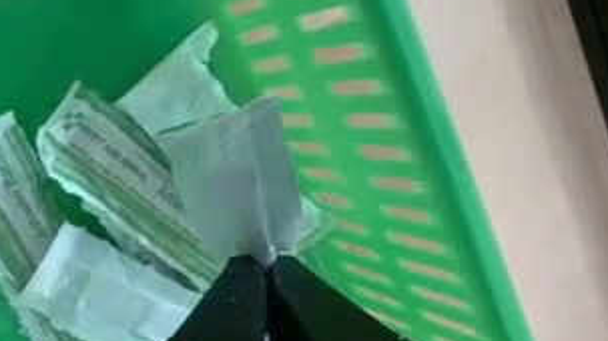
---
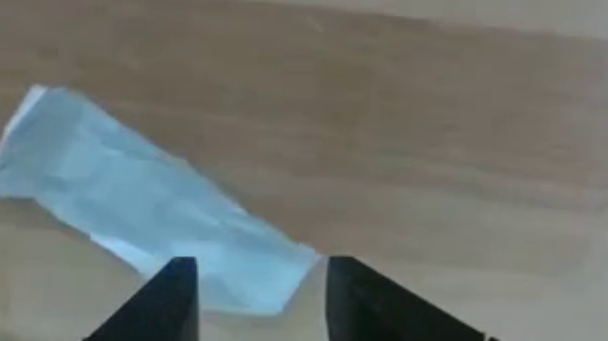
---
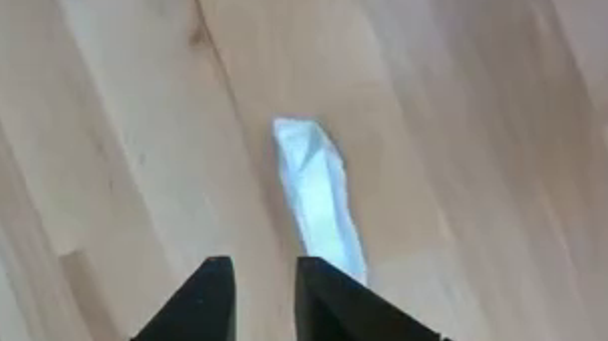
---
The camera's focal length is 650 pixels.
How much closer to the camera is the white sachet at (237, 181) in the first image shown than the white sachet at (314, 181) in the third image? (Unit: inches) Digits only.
2.9
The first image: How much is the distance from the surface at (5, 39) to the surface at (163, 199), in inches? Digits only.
1.9
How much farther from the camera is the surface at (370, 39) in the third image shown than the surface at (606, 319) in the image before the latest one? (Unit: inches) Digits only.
2.1
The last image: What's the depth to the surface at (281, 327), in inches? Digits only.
8.3
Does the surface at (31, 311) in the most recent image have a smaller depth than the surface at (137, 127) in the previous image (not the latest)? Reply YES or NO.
NO
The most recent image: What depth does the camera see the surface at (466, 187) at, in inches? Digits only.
7.3
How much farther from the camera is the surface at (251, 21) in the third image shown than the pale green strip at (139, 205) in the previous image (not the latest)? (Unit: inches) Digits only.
3.3
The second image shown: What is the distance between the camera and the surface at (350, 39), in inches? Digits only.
4.0
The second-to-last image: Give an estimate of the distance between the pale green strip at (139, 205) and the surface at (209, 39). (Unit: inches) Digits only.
1.2
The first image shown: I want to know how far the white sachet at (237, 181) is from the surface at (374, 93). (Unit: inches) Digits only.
1.2
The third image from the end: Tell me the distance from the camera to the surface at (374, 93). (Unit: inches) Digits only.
4.8
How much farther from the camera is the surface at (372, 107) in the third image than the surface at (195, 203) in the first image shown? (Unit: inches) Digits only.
2.4
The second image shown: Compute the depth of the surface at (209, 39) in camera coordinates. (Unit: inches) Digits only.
3.9
